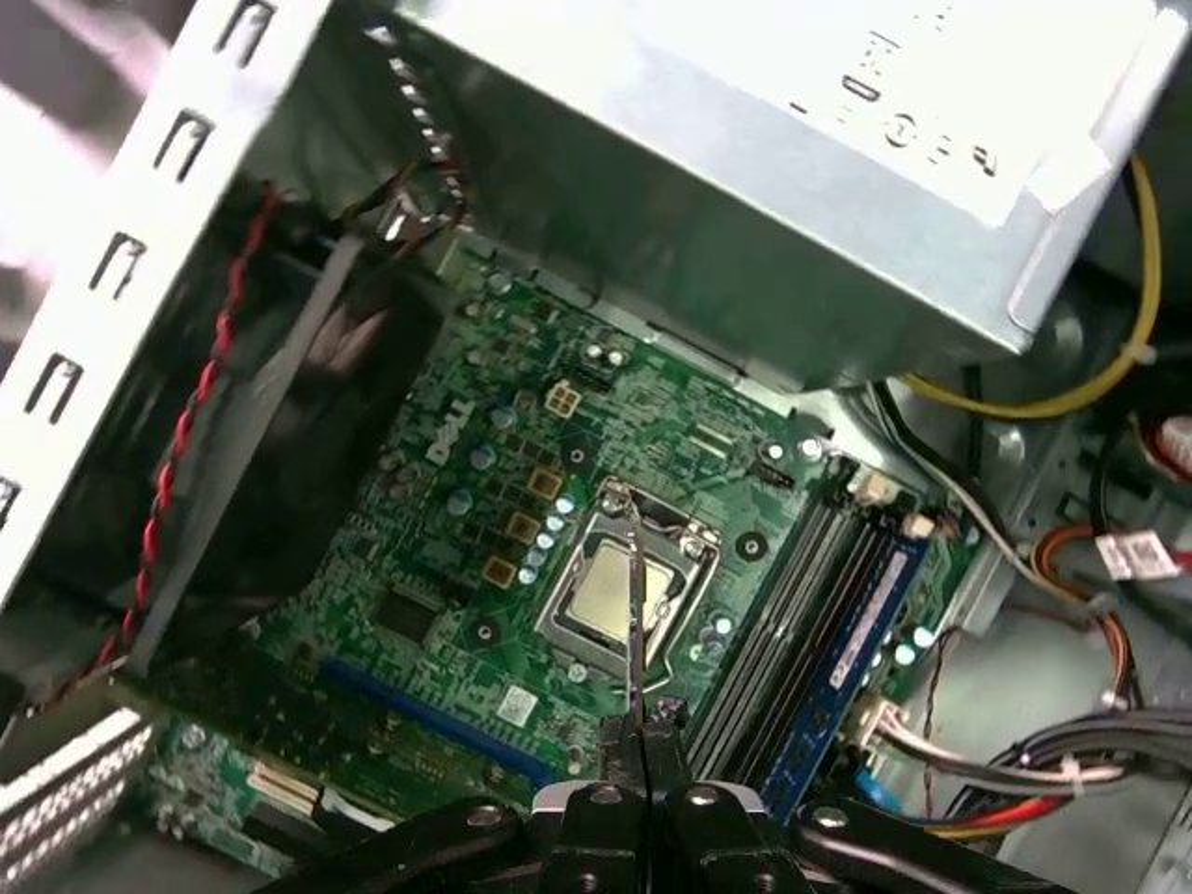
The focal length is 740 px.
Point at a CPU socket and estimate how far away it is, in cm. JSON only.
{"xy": [585, 613], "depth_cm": 27.3}
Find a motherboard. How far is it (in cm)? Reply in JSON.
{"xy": [444, 665], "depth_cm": 27.8}
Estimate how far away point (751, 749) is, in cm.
28.0
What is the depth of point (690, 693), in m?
0.283
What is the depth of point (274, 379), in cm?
13.2
